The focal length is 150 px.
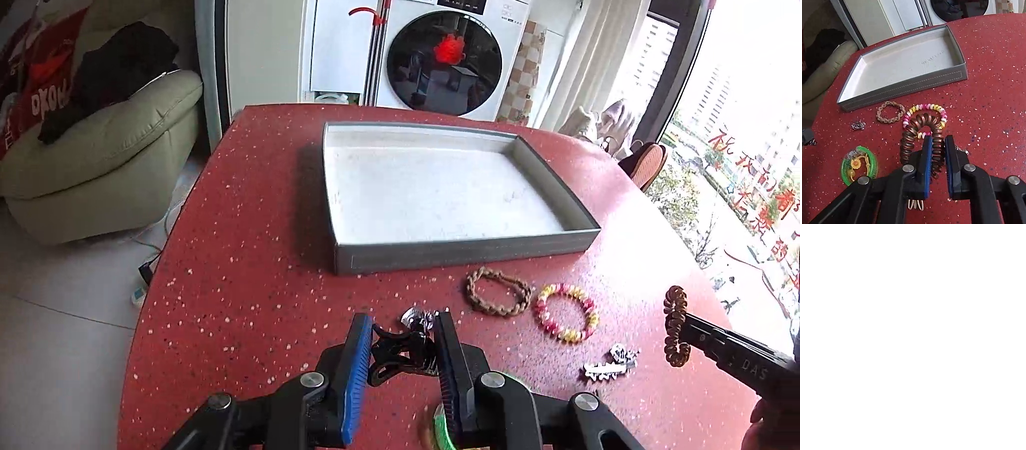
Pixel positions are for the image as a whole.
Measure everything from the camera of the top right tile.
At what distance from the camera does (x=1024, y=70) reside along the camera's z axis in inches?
8.29

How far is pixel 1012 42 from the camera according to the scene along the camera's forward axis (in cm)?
27.0

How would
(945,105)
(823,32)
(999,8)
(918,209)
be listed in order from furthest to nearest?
(823,32) > (999,8) > (945,105) > (918,209)

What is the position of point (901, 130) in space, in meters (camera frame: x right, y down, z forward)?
(-0.021, 0.032, 0.241)

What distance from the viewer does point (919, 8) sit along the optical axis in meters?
0.879

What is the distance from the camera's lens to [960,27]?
39.6 centimetres

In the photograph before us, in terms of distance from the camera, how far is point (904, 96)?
0.288 metres

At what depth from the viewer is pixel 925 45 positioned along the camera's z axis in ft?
1.249

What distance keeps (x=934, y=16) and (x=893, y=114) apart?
3.839ft

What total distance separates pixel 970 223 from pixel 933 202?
0.176ft

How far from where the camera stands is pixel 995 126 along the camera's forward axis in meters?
0.181

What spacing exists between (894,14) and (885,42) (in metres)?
0.739

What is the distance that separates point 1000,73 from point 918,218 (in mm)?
274

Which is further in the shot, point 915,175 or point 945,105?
point 945,105

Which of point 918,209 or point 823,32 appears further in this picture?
point 823,32

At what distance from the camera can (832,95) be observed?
1.439ft

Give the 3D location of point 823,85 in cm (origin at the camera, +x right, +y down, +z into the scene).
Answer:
(-72.9, -18.9, 98.1)

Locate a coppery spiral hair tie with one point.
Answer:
[921,131]
